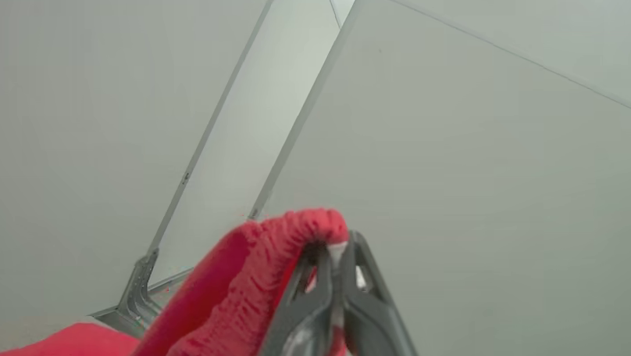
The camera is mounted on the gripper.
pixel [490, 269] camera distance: 77cm
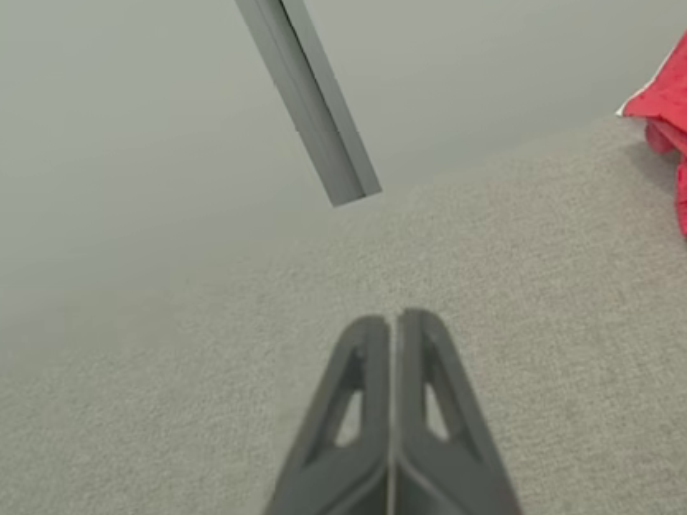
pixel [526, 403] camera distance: 27cm
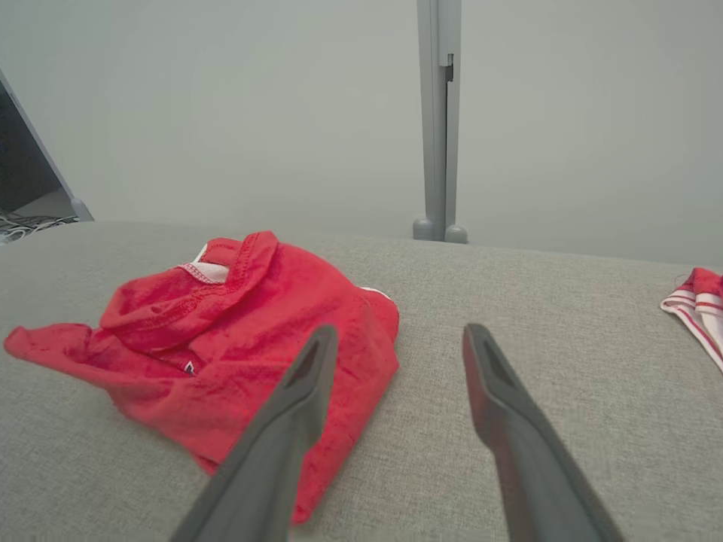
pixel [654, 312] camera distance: 26cm
